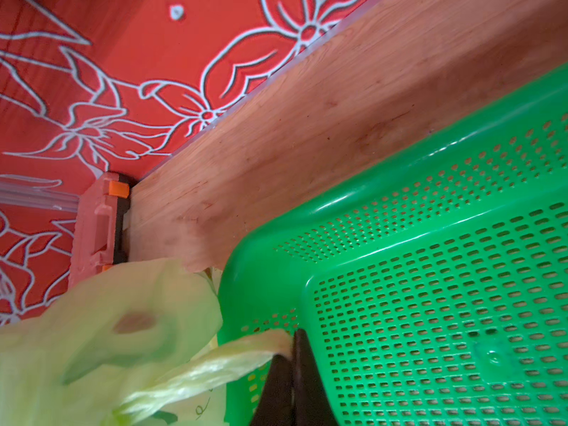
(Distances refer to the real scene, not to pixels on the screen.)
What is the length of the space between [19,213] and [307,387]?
0.861 meters

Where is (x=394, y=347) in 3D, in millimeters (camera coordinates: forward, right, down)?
(214, 101, 113)

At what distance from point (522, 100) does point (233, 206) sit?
33.7 cm

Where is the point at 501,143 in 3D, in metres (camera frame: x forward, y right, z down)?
(0.140, 0.135, -0.040)

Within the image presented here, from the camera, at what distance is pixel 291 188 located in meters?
0.317

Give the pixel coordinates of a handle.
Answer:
[218, 363]

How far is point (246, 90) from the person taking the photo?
0.422 metres

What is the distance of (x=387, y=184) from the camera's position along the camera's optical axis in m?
0.162

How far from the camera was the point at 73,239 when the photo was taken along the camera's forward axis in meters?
0.688

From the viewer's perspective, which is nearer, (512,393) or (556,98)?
(556,98)

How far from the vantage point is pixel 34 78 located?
359mm

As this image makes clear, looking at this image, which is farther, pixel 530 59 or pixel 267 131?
pixel 267 131

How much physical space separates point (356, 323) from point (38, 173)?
74.6cm

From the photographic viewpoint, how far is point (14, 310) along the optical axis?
57.3cm

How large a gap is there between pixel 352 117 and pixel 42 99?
486 mm

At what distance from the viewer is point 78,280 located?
1.906ft

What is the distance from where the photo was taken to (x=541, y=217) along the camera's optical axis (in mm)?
166

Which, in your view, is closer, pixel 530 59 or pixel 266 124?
pixel 530 59
